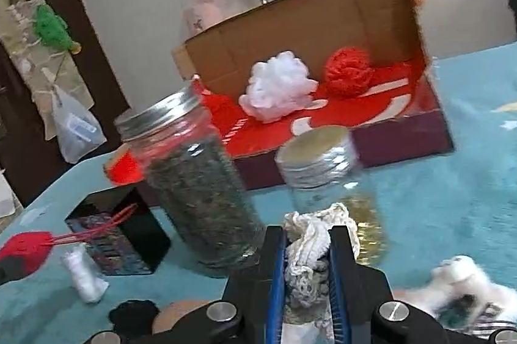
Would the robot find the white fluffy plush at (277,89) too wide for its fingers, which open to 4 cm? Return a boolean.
true
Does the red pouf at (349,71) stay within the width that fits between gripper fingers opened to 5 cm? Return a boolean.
false
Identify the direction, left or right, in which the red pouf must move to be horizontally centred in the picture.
left
